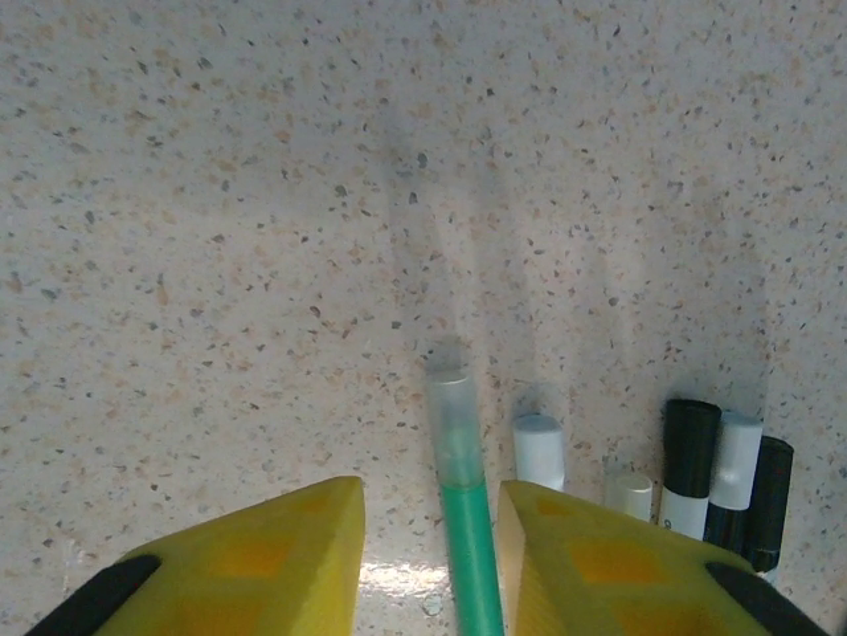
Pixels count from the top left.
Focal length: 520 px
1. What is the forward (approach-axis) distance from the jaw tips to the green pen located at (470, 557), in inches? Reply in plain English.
Depth-wise, along the approach, the green pen located at (470, 557) lies in front of the fingers by 1.9 in.
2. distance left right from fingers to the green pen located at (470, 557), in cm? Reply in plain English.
To line the gripper up with the green pen located at (470, 557), it needs to move 1.3 cm to the right.
